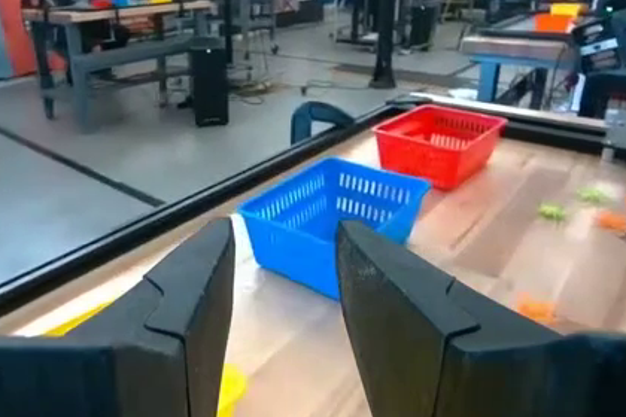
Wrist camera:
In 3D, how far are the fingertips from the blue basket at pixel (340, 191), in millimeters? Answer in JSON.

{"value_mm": 404}

